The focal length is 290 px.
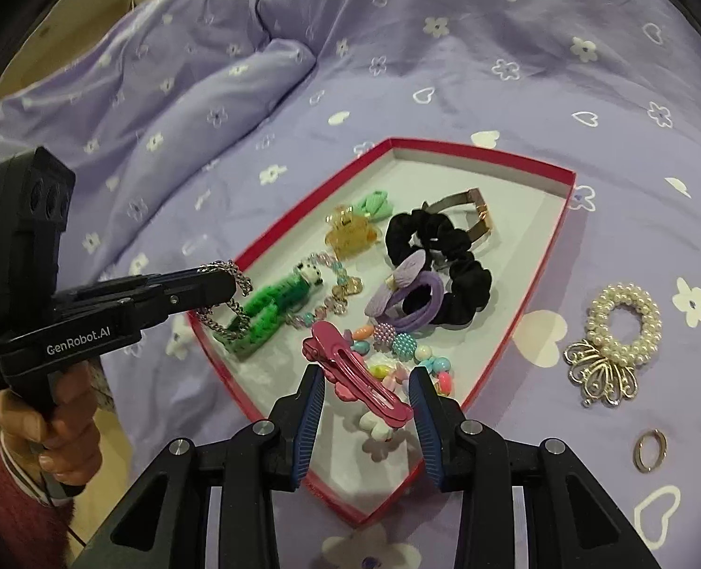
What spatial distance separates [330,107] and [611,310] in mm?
513

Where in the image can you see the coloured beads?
(405,347)

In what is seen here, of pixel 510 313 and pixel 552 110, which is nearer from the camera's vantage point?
pixel 510 313

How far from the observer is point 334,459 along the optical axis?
5.20 inches

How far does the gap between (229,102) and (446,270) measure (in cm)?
57.9

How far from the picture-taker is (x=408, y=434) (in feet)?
0.42

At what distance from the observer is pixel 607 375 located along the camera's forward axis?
10.3cm

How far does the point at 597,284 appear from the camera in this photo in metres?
0.14

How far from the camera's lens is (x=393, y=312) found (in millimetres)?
171

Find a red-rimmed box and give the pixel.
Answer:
(549, 238)

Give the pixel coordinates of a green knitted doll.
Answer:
[274,305]

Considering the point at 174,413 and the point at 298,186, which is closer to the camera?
the point at 174,413

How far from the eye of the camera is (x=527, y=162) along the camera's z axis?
8.16 inches

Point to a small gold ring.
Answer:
[650, 451]

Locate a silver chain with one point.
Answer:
(235,333)

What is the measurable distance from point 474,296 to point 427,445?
99 mm

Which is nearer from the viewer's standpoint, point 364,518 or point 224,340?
point 364,518

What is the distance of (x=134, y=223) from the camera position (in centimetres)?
44.3

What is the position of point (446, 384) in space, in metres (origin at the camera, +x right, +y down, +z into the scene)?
(0.049, 0.050, 0.135)

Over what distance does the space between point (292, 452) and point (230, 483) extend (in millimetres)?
22

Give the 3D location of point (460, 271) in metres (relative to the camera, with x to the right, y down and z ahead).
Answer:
(0.067, -0.008, 0.168)

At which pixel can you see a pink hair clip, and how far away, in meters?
[358,375], 0.119 meters

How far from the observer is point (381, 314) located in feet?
0.53
